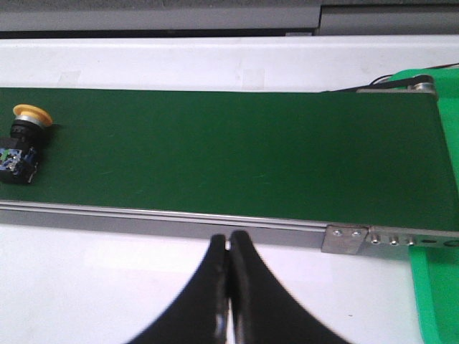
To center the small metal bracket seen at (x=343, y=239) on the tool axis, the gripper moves 10 cm to the right and 10 cm down.
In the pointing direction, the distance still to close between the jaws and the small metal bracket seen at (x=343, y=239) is 17 cm.
